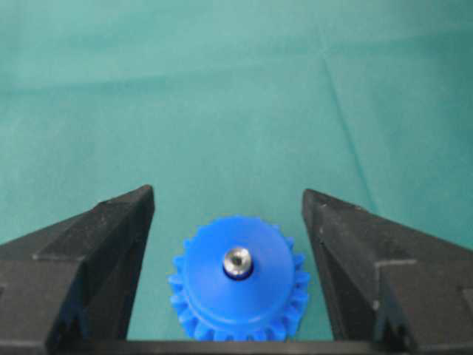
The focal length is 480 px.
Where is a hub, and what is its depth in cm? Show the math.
Pixel: (236, 260)
Edges: (238, 248), (238, 280)
Size in pixels = 280 - 248 = 32 px
Actual size ~ 1.4 cm
Distance = focal length * actual size / size in pixels = 480 * 1.4 / 32 = 21.0 cm
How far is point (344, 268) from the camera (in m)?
0.122
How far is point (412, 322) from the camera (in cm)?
8.7
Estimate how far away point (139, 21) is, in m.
0.351
